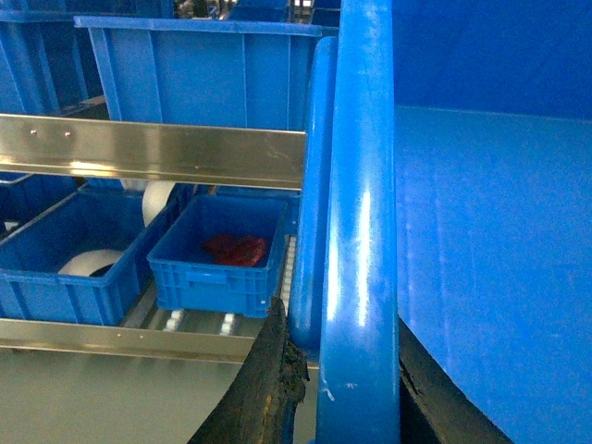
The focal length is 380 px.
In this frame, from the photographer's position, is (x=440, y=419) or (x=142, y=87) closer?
(x=440, y=419)

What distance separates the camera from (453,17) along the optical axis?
21.4cm

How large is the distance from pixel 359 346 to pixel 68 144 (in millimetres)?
661

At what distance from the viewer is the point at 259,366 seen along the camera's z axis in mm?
76

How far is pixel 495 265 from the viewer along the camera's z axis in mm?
254

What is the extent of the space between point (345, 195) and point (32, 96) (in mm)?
754

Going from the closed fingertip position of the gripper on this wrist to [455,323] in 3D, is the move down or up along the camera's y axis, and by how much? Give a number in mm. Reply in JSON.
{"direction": "down", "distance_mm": 36}

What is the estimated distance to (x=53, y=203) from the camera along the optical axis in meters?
1.383

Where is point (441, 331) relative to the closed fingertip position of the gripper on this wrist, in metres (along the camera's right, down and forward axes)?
(0.076, 0.040, 0.129)

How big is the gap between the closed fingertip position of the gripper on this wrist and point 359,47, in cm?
7.5

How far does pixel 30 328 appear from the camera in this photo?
3.196ft

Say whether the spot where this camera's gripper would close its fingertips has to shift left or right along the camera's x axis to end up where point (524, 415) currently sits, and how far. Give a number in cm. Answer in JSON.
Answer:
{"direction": "right", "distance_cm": 11.6}

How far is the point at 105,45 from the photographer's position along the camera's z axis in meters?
0.539

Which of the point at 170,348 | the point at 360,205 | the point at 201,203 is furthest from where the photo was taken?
the point at 201,203

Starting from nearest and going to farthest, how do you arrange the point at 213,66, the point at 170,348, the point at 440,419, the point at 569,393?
1. the point at 440,419
2. the point at 569,393
3. the point at 213,66
4. the point at 170,348

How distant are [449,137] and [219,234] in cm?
116.8

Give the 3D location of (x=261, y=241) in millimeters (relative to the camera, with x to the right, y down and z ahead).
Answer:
(-156, 42, 1327)

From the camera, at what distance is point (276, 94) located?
0.561 metres

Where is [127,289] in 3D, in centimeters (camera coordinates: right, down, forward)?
(-48.3, 16.0, 100.7)

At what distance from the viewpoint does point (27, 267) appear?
42.01 inches

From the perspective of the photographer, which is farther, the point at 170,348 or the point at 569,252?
the point at 170,348

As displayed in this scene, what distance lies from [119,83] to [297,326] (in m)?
0.609

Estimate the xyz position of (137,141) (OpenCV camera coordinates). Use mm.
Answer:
(-264, -141, 584)

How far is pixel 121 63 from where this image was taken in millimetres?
550

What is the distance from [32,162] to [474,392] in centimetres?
69.5

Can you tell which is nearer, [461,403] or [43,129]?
[461,403]

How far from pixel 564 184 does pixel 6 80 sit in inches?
30.88
